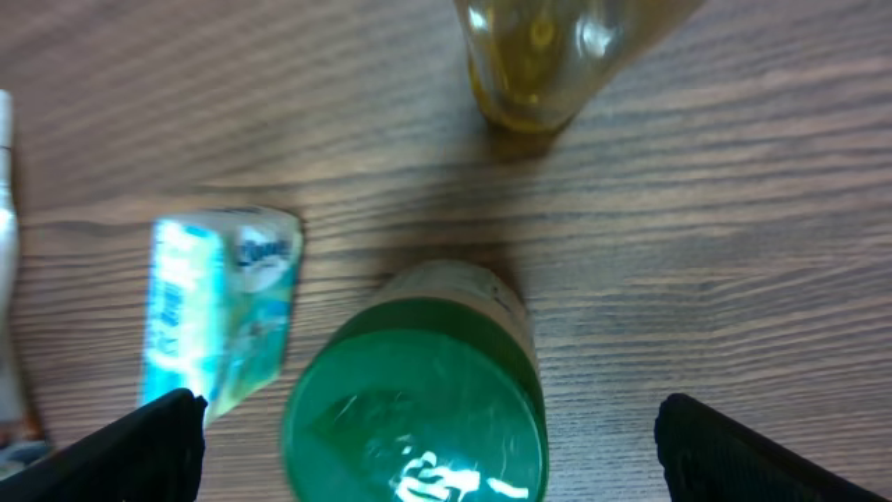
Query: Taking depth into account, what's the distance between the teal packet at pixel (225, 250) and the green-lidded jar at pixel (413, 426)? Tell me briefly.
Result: The distance is about 81 mm.
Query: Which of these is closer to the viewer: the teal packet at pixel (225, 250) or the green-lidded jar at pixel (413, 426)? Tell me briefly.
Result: The green-lidded jar, it seems.
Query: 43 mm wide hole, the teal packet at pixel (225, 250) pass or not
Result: no
